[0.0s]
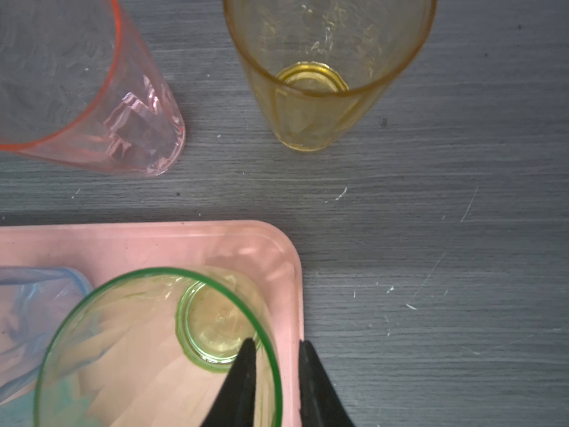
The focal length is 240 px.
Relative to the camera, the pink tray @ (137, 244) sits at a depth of 17.2 cm.
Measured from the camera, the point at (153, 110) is 12.6 cm away.
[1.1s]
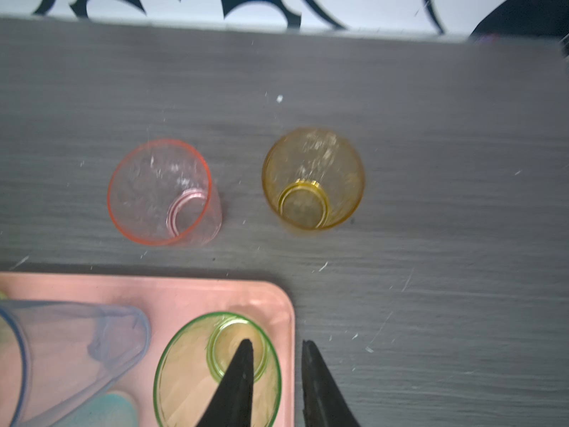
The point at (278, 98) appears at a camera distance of 32.2 cm.
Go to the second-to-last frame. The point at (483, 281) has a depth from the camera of 17.1 cm.
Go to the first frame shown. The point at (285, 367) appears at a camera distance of 16.4 cm.
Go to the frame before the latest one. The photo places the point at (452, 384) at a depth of 16.5 cm.
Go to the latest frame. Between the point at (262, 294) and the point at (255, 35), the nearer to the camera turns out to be the point at (262, 294).
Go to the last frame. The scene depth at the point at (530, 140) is 31.0 cm.
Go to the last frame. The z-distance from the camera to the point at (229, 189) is 28.7 cm.
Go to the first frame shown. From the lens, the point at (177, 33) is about 19.0 cm away.
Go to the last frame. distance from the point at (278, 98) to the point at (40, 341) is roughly 31.3 cm
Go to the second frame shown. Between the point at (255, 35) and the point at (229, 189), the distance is 22.9 cm.
